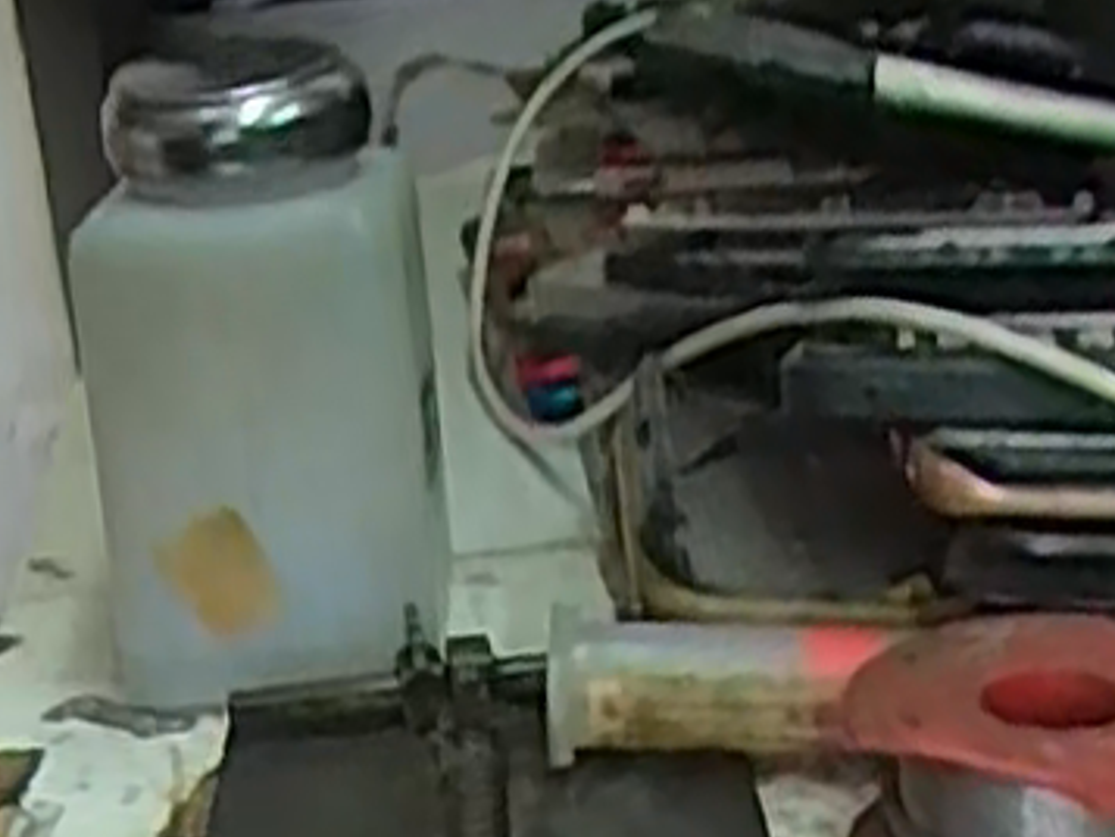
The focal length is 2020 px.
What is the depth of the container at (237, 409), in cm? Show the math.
Opposite edges: (220, 38), (292, 682)
Actual span ≈ 10.6 cm
Apparent span = √((292 - 220)² + (682 - 38)²) = 648 px
Depth = focal length × actual span / apparent span = 2020 × 10.6 / 648 = 33.0 cm
